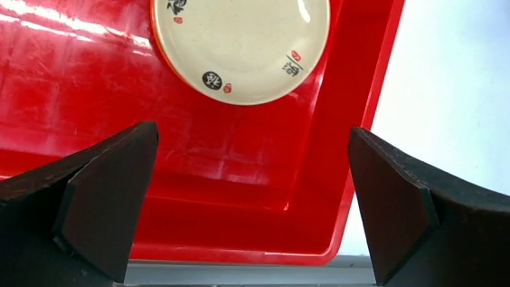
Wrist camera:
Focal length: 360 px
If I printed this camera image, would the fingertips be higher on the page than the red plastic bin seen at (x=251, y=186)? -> yes
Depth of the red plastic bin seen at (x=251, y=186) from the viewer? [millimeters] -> 359
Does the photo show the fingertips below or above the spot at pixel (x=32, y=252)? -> above
